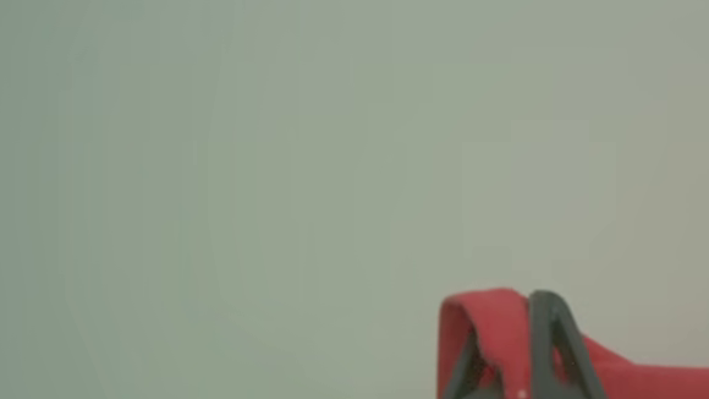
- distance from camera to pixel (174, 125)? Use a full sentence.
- Relative to the camera, pixel (174, 125) sits at a depth of 12 inches.
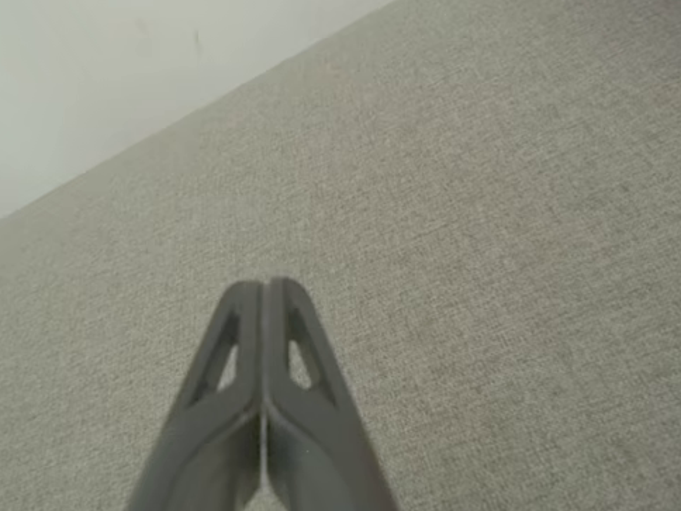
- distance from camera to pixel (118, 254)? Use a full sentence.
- Relative to the camera, pixel (118, 254) sits at a depth of 13 inches.
